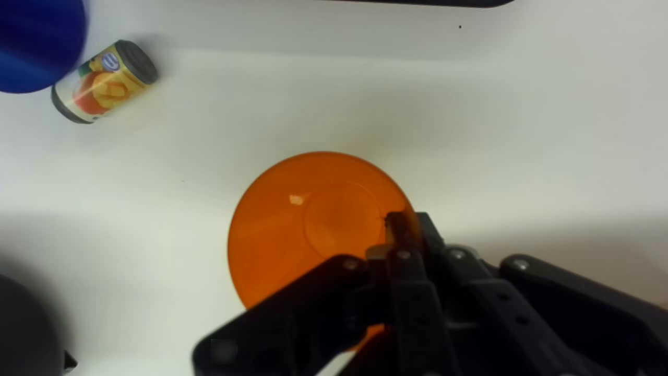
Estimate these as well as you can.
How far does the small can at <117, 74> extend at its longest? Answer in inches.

2.3 in

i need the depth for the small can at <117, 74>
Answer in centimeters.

21.2 cm

